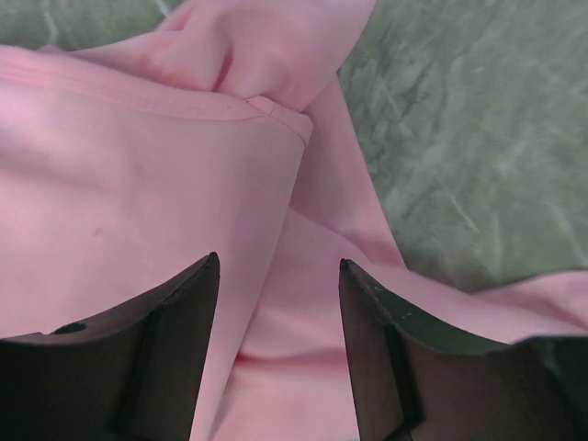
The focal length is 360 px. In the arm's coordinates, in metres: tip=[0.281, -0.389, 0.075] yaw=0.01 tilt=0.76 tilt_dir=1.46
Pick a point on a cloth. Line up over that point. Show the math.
Cloth: pixel (197, 137)
Going straight down, the gripper lands at: (273, 248)
Offset right in the image: about -0.036 m
Offset up in the image: about 0.053 m
Image right, in the arm's axes = (cos(yaw), sin(yaw)) = (cos(0.01), sin(0.01)) = (1.000, 0.010)
Image up, in the arm's axes = (-sin(yaw), cos(yaw)) = (-0.010, 1.000)
Move = offset right * image right + offset up * image up = -0.036 * (1.000, 0.010) + 0.053 * (-0.010, 1.000) = (-0.037, 0.053) m
Goal = tip + move = (0.281, -0.389) + (-0.037, 0.053) = (0.244, -0.336) m
Length of the move = sqrt((-0.037)^2 + 0.053^2) = 0.065 m
Lined up before the move (within 0.02 m)? 0.065 >= 0.02, so no
